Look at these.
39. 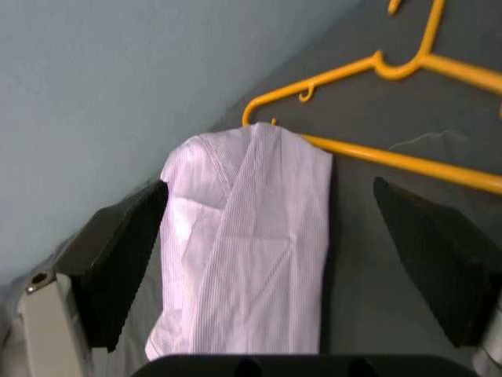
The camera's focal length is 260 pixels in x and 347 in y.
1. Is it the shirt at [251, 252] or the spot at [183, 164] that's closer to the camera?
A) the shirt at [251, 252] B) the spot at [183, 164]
A
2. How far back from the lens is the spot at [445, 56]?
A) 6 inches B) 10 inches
B
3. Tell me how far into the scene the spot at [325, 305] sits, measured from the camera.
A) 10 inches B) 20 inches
A
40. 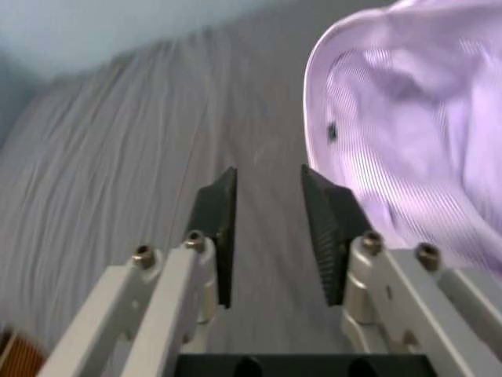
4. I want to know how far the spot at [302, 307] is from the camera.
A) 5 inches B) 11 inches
B
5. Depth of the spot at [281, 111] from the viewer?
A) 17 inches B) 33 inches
A
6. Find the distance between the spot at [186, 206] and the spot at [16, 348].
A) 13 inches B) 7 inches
A
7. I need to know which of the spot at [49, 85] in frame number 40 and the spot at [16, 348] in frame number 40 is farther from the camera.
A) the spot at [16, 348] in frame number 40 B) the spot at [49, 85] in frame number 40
B
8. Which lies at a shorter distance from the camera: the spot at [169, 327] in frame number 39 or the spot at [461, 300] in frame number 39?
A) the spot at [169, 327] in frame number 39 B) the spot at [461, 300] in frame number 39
B
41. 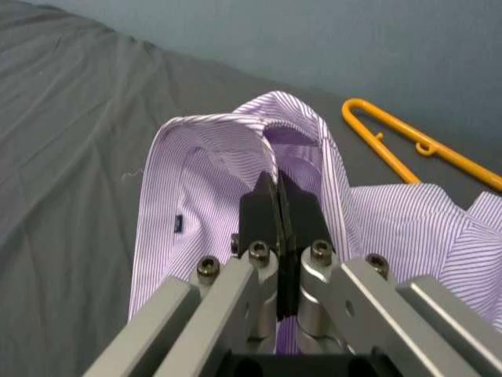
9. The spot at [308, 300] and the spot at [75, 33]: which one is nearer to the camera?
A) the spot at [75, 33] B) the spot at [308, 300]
B
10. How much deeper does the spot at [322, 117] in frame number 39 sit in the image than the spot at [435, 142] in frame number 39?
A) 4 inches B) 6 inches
A
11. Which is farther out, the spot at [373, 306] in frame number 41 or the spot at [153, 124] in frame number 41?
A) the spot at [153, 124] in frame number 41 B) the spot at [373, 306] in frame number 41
A
